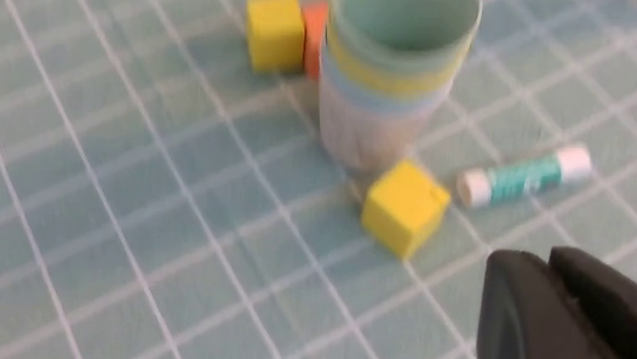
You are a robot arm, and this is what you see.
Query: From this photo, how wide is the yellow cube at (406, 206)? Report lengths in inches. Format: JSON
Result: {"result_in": 1.8}
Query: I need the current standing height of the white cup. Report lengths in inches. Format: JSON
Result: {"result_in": 3.4}
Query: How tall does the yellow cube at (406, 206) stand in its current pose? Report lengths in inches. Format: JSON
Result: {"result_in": 1.5}
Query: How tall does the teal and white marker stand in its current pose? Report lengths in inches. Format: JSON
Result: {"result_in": 0.8}
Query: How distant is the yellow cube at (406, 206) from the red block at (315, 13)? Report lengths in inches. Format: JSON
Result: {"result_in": 5.8}
